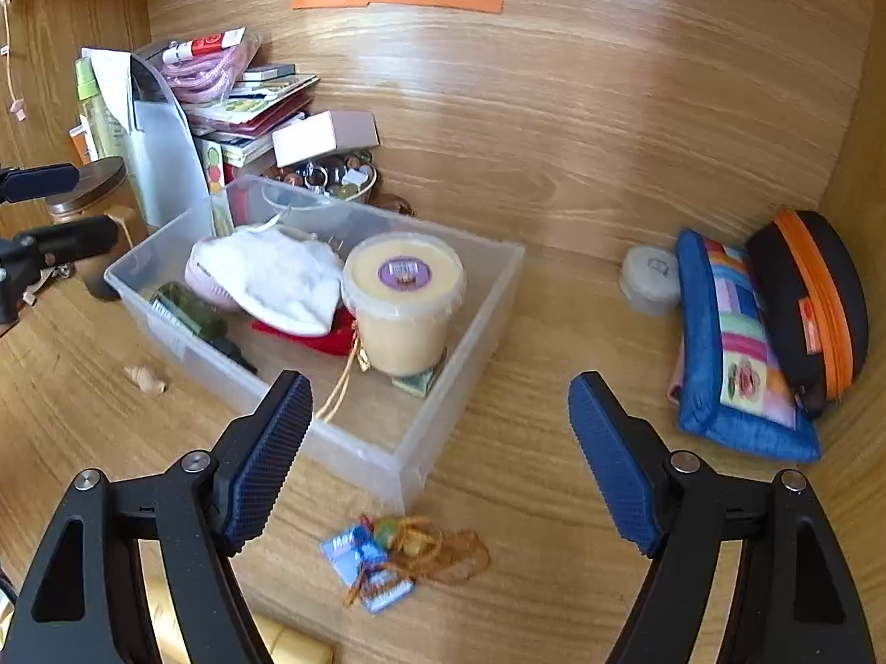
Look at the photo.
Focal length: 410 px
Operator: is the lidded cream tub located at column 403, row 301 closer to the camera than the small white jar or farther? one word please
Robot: closer
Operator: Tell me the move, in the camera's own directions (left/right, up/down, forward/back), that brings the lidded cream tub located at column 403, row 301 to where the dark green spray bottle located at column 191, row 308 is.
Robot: left 15.3 cm, down 1.0 cm, forward 4.0 cm
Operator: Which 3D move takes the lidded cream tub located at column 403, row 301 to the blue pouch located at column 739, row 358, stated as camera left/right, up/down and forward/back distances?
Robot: right 20.6 cm, down 3.9 cm, back 0.5 cm
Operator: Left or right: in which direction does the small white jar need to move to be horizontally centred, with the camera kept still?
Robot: left
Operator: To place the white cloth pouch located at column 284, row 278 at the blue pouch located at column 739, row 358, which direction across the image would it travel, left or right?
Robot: right
